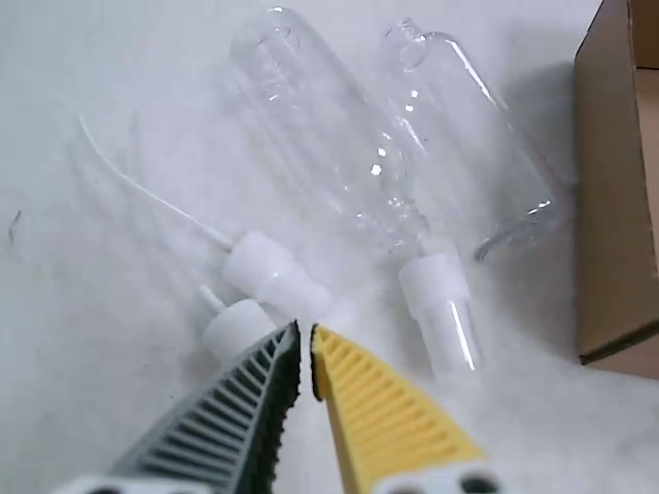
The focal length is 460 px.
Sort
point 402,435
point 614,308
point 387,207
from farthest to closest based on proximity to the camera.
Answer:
1. point 387,207
2. point 614,308
3. point 402,435

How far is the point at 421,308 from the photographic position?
0.156 m

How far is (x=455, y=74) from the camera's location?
231 millimetres

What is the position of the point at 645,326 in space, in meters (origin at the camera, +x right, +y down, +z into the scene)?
(0.085, 0.021, 0.125)

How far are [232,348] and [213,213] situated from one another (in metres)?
0.068

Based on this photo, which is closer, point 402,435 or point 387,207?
point 402,435

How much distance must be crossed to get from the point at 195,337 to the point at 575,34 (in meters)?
0.239

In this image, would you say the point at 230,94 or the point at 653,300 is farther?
the point at 230,94

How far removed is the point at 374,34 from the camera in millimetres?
246

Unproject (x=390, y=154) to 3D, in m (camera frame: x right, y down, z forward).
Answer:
(0.028, -0.043, 0.209)

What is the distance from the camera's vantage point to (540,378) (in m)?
0.163

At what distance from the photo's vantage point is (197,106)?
226 mm

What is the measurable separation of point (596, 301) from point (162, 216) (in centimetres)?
16.8

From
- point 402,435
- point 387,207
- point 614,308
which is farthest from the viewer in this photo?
point 387,207

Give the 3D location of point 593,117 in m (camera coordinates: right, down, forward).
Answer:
(0.108, -0.054, 0.191)

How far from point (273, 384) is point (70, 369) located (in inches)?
4.04

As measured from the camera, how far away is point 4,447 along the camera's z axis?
0.157 metres

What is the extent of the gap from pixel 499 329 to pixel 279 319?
8.1cm

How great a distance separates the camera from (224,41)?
0.246 m

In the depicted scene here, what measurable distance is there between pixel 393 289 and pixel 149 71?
0.168m

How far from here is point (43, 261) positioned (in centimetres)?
18.9

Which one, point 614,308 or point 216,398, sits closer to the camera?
point 216,398

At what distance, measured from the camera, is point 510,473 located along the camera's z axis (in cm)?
15.0
